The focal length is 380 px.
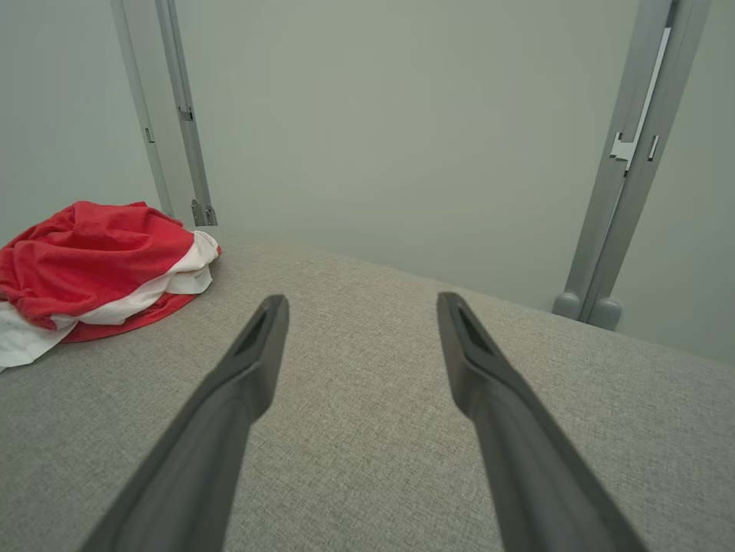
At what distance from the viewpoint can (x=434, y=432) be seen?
9.13 inches

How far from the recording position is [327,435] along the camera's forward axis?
229 millimetres

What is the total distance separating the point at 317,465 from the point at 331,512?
0.089 ft

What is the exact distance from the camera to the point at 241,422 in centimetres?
7.3

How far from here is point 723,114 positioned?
0.46 meters

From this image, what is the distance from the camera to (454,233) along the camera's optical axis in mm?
699

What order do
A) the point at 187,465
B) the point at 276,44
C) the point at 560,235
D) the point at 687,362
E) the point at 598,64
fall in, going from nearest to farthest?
1. the point at 187,465
2. the point at 687,362
3. the point at 598,64
4. the point at 560,235
5. the point at 276,44

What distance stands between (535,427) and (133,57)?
108.2 cm

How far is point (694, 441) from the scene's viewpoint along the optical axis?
9.13 inches

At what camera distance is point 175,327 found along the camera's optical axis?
328mm

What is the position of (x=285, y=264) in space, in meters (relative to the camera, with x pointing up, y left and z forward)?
(0.014, 0.097, 0.449)

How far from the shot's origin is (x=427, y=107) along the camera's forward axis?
0.64 meters

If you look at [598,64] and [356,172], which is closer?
[598,64]

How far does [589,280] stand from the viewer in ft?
2.03

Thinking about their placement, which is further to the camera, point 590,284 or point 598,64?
point 590,284

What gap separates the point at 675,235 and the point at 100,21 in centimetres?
112.5

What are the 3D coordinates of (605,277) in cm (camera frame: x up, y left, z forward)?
(-0.3, -37.3, 60.5)

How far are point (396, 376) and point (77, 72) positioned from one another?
922mm

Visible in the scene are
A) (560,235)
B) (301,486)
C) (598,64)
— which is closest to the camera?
(301,486)

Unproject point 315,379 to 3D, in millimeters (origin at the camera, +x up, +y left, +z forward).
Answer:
(-74, 37, 270)

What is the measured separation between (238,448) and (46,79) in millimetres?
971

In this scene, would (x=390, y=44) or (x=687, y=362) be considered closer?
(x=687, y=362)

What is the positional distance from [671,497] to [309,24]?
810mm
